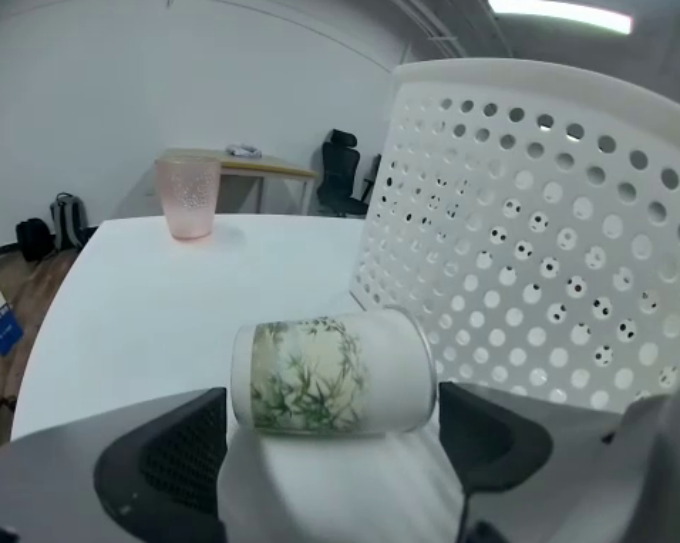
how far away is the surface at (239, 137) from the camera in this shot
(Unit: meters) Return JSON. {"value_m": 1.755}
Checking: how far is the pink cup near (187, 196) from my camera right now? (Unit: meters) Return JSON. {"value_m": 0.204}
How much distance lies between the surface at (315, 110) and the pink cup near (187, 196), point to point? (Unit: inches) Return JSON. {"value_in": 96.1}
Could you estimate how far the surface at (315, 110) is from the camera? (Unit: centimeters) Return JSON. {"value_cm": 200.6}
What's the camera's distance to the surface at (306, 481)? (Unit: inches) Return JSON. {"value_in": 3.2}
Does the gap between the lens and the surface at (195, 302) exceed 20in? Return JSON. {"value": false}
